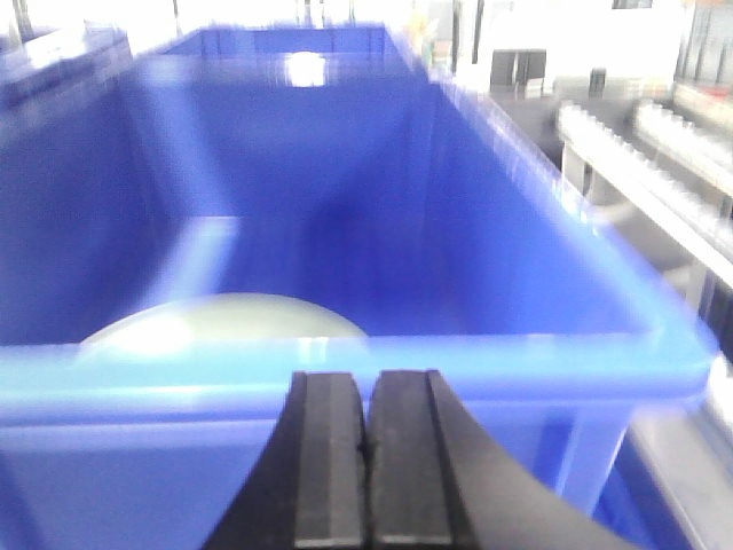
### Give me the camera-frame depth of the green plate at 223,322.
Roughly 41.0 centimeters from the viewpoint.

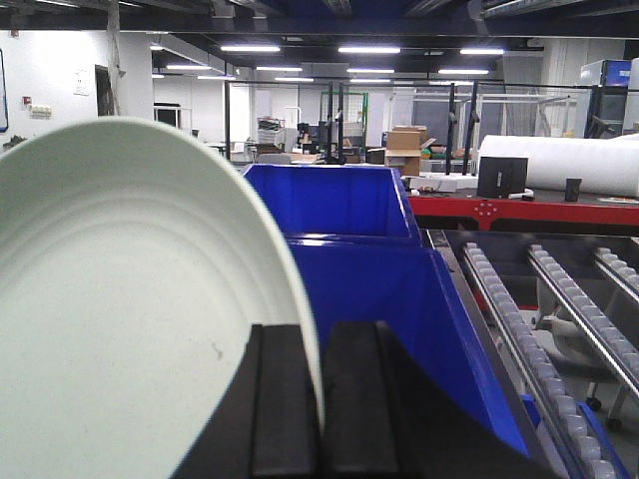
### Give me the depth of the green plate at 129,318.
Roughly 18.8 centimeters from the viewpoint.

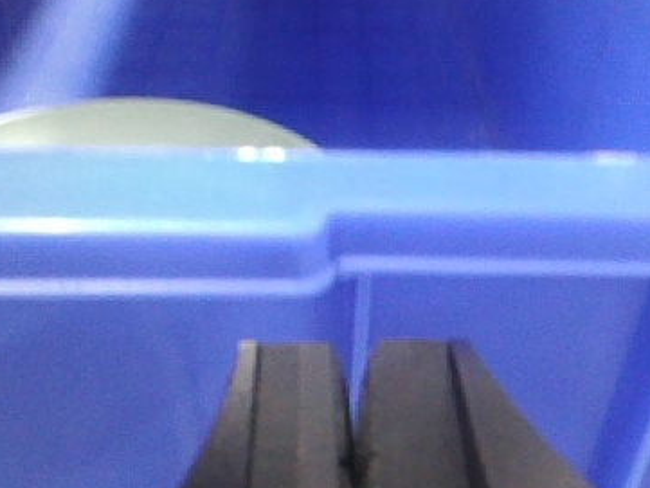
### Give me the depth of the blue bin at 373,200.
Roughly 14.9 centimeters from the viewpoint.

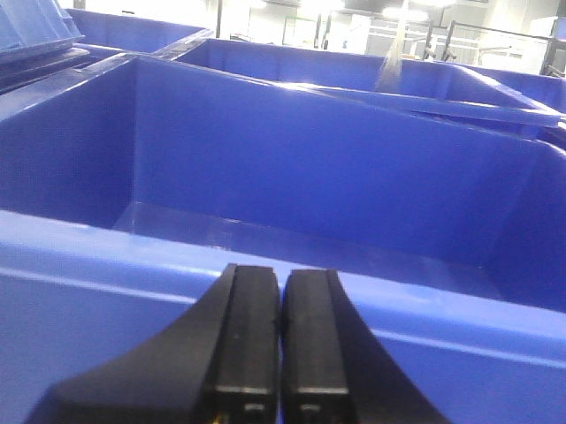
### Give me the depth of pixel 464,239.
Roughly 52.1 centimeters from the viewpoint.

